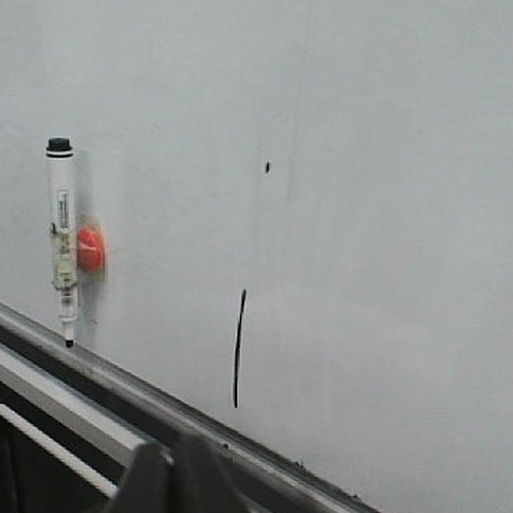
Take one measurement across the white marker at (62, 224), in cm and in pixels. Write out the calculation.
Physical size ≈ 13.6 cm
Endpoints: (58, 138), (70, 346)
Size in the image = √((70 − 58)² + (346 − 138)²) = 208 px
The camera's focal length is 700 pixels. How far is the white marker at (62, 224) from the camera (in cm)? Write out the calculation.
Depth = focal length × physical size / size in the image = 700 × 13.6 / 208 = 45.8 cm
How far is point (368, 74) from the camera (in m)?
0.272
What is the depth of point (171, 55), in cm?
34.7
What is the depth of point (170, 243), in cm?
38.5
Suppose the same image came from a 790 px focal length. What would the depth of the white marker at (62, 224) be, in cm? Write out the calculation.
Depth = focal length × physical size / size in the image = 790 × 13.6 / 208 = 51.7 cm
